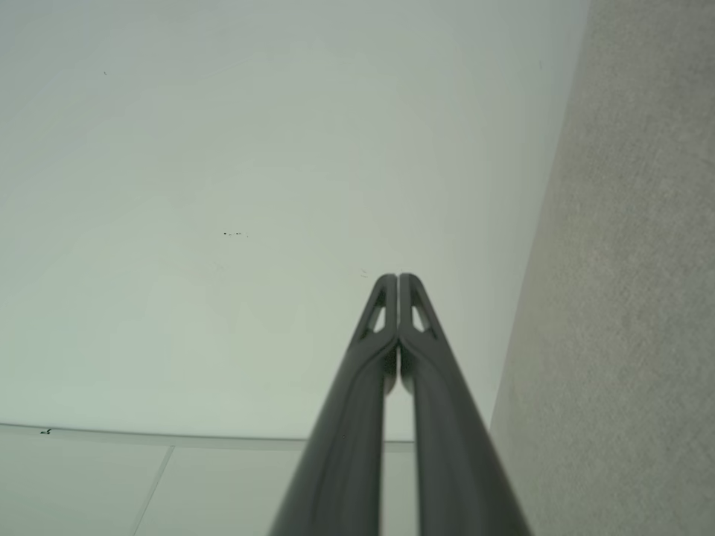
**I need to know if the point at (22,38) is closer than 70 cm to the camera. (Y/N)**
Y.

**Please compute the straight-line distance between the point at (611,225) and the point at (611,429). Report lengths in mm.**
Just about 130 mm.

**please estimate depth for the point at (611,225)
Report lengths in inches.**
About 8.2 in from the camera.

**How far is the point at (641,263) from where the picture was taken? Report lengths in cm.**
Close to 18.2 cm.

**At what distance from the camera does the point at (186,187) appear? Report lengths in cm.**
50.1 cm, roughly.

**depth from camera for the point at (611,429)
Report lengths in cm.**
The depth is 21.1 cm.

